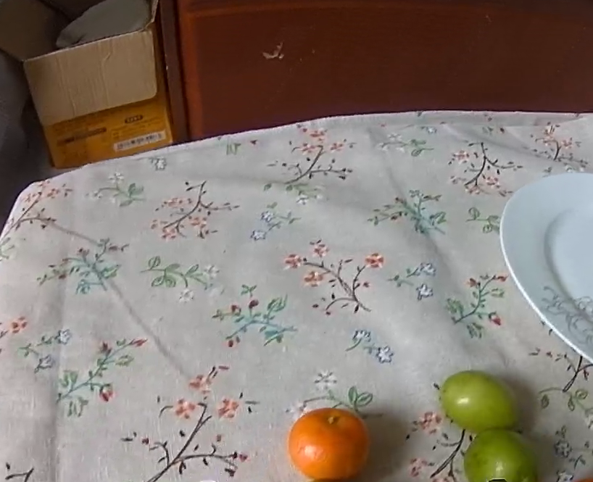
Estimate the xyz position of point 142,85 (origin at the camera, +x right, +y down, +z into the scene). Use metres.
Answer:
(-0.146, -0.152, 0.489)

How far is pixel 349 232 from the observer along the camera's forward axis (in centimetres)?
32.9

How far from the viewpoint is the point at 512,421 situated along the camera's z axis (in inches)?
8.25

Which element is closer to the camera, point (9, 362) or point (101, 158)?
point (9, 362)

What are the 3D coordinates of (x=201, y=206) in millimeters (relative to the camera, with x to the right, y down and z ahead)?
(-62, -24, 354)

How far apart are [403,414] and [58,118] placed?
42.9cm

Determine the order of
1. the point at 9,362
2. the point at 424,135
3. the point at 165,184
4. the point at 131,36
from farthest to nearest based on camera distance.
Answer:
the point at 131,36 > the point at 424,135 > the point at 165,184 > the point at 9,362

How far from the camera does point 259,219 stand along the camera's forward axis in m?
0.34

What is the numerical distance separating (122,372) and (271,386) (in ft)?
0.25

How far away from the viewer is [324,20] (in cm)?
36.0

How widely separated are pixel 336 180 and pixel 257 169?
0.06 metres

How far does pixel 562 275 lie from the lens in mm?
295

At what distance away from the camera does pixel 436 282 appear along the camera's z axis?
0.964 feet

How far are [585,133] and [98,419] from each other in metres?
0.44

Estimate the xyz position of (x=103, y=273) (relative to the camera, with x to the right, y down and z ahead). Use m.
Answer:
(-0.114, 0.015, 0.307)

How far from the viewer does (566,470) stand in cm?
20.3

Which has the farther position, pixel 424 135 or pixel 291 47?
pixel 424 135

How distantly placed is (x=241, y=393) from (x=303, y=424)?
0.05 metres

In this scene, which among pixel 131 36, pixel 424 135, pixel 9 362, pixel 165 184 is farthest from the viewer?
pixel 131 36

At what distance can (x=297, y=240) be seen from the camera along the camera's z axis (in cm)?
32.6

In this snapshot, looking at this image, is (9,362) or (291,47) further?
(291,47)

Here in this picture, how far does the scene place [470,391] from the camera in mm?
215

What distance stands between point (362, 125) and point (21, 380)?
294mm
